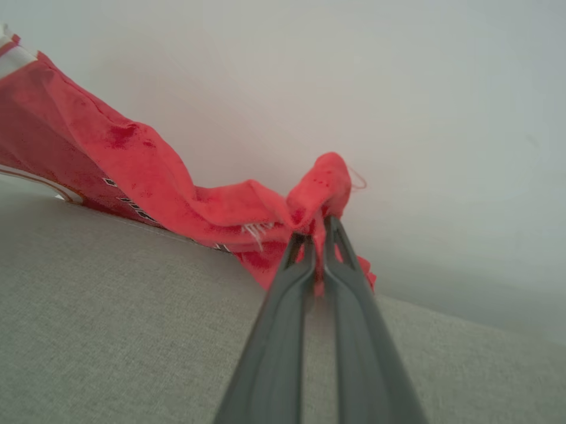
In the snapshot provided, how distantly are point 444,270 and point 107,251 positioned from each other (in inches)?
15.88

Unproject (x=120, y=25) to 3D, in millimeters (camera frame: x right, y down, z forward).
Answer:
(-180, -208, 330)

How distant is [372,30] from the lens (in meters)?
0.24

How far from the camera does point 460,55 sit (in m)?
0.23

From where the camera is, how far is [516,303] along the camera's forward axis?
1.240ft

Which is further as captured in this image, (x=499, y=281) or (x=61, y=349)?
(x=499, y=281)

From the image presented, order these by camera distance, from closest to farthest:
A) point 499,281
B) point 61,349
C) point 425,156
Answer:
point 61,349 → point 425,156 → point 499,281

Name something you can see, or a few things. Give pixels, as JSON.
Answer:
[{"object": "jersey", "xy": [134, 159]}]

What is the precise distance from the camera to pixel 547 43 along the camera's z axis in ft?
0.66

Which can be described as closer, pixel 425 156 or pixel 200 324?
pixel 200 324

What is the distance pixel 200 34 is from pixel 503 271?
0.47 m

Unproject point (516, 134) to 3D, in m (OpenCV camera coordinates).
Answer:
(0.226, -0.075, 0.251)

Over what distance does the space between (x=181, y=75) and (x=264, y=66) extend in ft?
0.35

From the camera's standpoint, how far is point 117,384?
7.39 inches

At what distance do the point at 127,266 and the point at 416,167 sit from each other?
304 millimetres

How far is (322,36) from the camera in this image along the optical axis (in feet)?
0.86

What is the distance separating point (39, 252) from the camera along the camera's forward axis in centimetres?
27.2

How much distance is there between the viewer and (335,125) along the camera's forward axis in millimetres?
312
